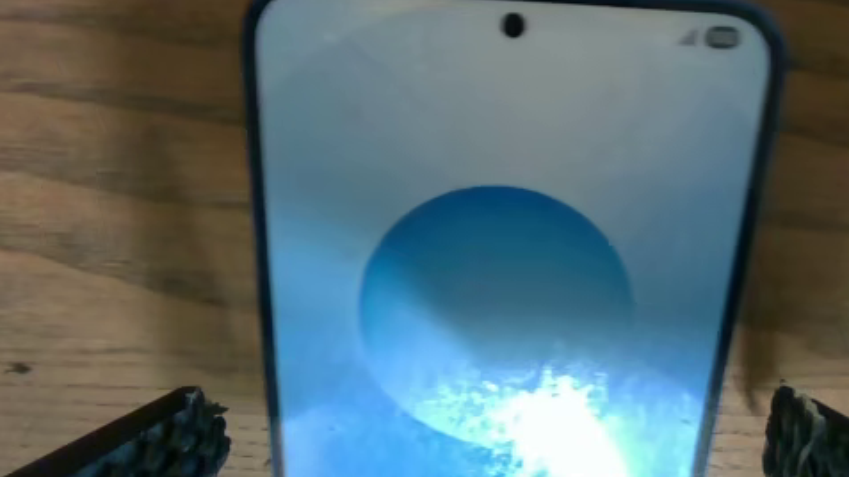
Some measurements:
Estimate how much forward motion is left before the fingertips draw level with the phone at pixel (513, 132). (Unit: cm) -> Approximately 1.3 centimeters
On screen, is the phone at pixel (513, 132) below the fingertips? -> No
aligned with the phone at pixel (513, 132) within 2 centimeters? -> No
